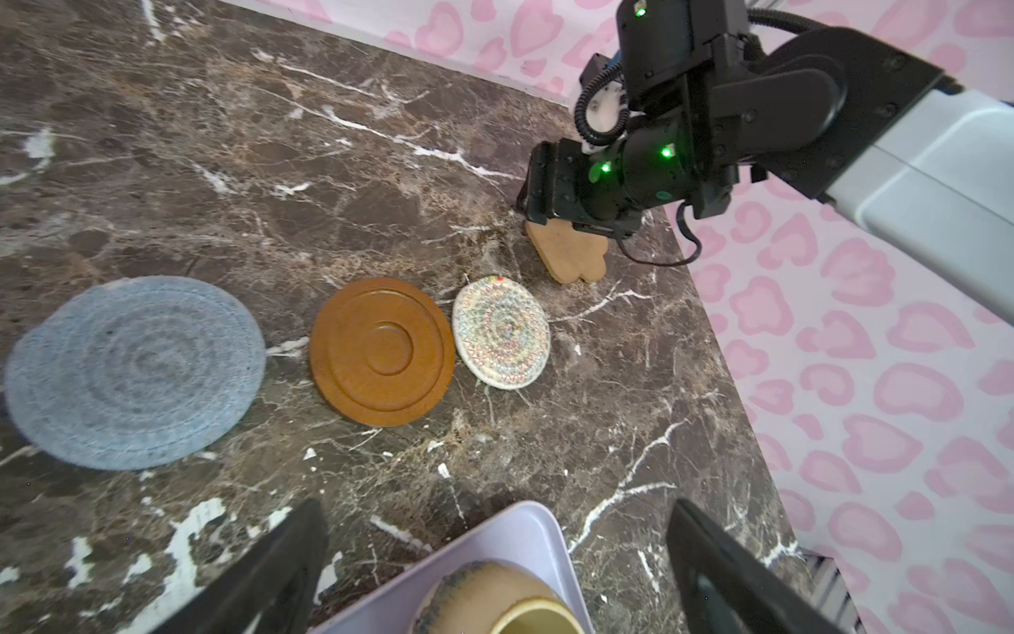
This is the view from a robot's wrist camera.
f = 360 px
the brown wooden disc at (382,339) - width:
11 cm.
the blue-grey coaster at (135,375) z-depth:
20 cm.
